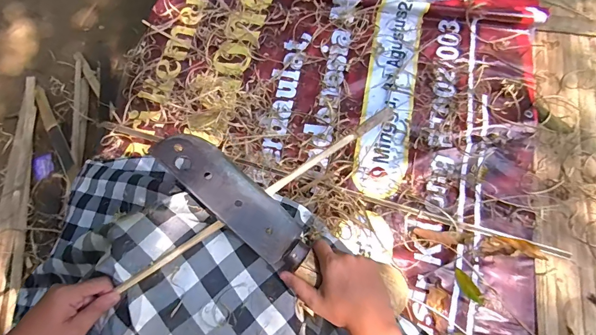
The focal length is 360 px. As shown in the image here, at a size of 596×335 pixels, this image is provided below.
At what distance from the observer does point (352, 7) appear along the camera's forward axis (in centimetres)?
79.1

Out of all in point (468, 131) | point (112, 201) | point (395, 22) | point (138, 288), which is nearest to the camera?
point (138, 288)

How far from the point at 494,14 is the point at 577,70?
0.21 metres

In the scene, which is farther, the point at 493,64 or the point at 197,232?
the point at 493,64

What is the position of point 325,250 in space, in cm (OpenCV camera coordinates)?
(3.3, 10.1, 43.4)

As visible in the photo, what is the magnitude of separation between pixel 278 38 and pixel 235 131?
238 mm

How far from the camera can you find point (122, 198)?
1.997 ft

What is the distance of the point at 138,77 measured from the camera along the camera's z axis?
769 mm

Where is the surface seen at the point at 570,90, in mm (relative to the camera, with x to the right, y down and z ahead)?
(569, -161, 746)

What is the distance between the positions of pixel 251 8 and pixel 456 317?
743 millimetres

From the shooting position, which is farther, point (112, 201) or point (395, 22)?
point (395, 22)

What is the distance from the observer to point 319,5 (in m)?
0.78

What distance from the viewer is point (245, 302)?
46.7 cm

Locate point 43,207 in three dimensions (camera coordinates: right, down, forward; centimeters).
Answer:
(-79.6, 12.6, 111.6)

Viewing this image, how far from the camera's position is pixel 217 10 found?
804mm

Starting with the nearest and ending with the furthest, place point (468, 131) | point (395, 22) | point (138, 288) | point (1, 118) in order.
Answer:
point (138, 288), point (468, 131), point (395, 22), point (1, 118)

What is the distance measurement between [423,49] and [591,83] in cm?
35.9

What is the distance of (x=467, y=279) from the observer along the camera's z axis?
23.67 inches

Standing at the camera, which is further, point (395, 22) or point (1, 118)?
point (1, 118)

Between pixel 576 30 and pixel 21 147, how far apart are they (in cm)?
159.3

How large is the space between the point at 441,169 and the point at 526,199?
15.6 cm

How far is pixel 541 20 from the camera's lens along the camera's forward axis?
29.75 inches

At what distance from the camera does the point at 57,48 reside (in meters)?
1.27
